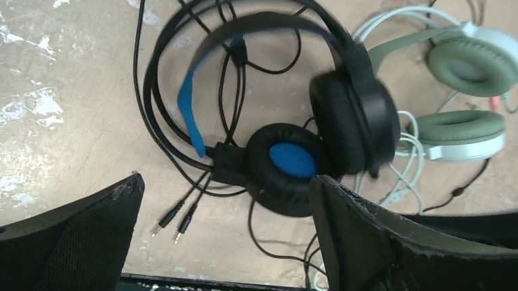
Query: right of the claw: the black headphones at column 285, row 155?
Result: yes
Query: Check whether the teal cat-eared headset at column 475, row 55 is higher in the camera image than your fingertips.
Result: yes
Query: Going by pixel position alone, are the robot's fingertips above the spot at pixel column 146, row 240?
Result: yes
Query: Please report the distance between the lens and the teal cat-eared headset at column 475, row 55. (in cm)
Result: 33.8
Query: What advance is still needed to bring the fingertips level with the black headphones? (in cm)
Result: 9.3
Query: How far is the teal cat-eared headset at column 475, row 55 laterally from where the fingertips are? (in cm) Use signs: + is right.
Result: 27.7
